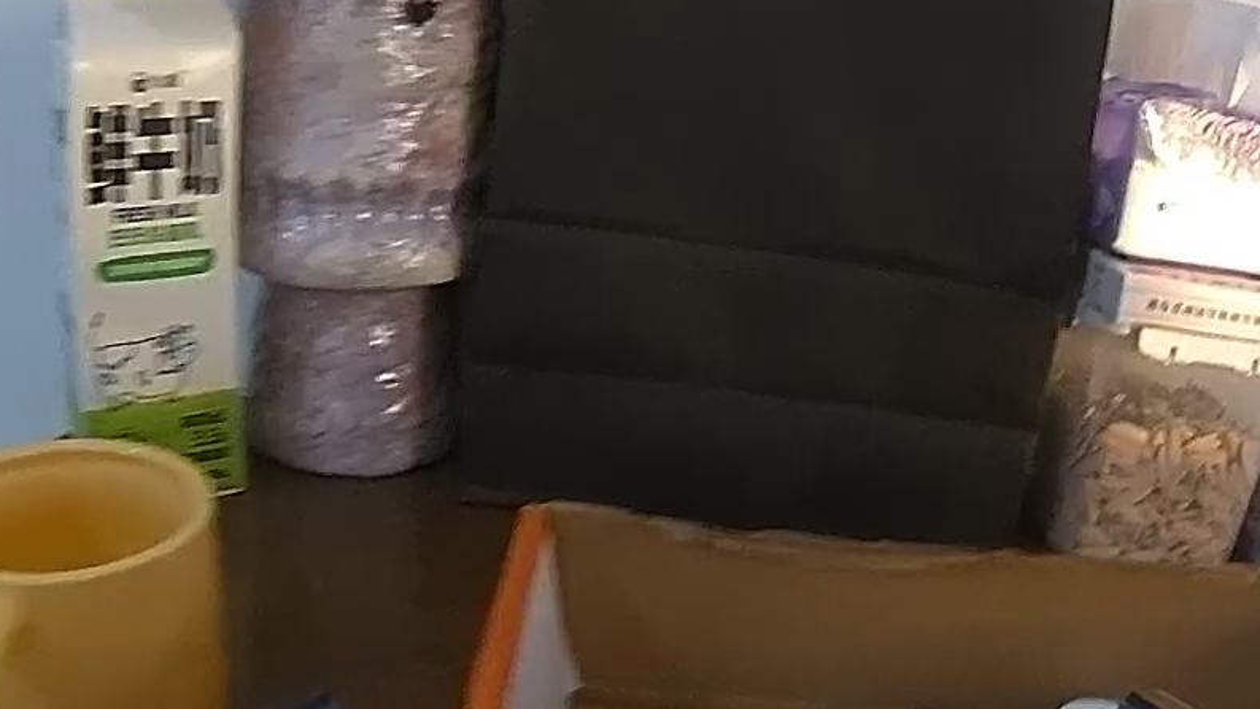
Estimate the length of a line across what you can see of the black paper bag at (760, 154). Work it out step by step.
Actual span ≈ 25.5 cm
Edge pixels: (492, 118), (1085, 198)
Span in the image = √((1085 − 492)² + (198 − 118)²) = 598 px
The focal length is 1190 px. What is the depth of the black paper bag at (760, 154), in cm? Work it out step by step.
Distance = focal length × actual span / span in the image = 1190 × 25.5 / 598 = 50.7 cm
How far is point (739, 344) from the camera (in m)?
0.52
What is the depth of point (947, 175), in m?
0.49
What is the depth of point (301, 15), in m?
0.45
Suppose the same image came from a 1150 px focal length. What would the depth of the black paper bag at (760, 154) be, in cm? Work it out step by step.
Distance = focal length × actual span / span in the image = 1150 × 25.5 / 598 = 49.0 cm
